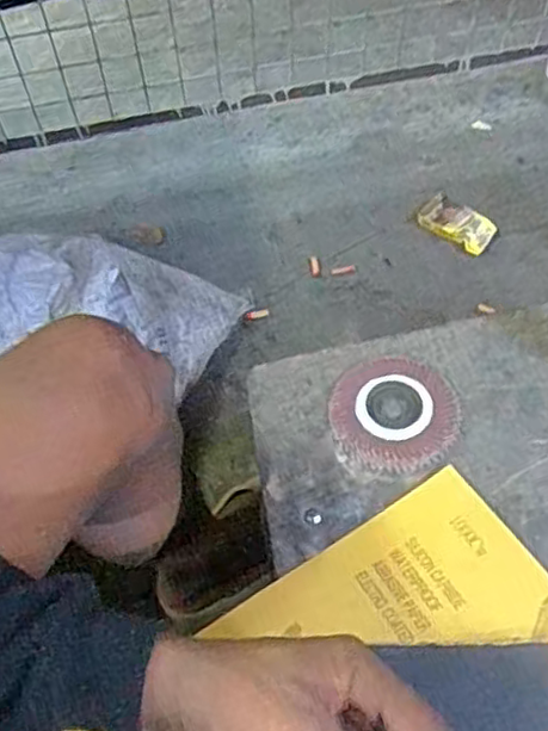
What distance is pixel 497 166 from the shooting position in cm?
127.7

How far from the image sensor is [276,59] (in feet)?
4.07

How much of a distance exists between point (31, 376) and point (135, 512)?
155 mm

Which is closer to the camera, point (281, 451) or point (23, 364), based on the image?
point (23, 364)

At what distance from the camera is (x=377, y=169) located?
4.197 ft

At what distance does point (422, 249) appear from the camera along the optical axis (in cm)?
117.5

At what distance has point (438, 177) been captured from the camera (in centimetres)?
126.6

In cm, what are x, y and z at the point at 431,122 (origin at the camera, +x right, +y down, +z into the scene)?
(27.7, -42.9, 133.8)

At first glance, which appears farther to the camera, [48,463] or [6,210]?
[6,210]

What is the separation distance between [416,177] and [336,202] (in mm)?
142

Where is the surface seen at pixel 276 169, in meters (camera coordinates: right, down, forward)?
(0.004, -0.336, 1.293)

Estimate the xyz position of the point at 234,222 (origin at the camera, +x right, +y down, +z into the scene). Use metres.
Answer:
(-0.066, -0.238, 1.253)

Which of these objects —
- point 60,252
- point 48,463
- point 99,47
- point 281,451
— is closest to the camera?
point 48,463

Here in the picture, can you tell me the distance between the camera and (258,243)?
1.23 metres

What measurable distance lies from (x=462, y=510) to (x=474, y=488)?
0.061 ft

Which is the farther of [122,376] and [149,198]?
[149,198]

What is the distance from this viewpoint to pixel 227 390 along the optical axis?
104.9 cm

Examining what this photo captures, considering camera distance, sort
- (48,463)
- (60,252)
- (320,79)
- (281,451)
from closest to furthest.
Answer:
(48,463), (281,451), (60,252), (320,79)

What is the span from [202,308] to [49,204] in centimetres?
46.4

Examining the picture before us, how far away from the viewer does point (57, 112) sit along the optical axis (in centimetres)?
123.5

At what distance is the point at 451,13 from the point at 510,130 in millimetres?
233

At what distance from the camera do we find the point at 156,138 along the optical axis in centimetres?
129.3

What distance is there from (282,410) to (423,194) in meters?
0.81
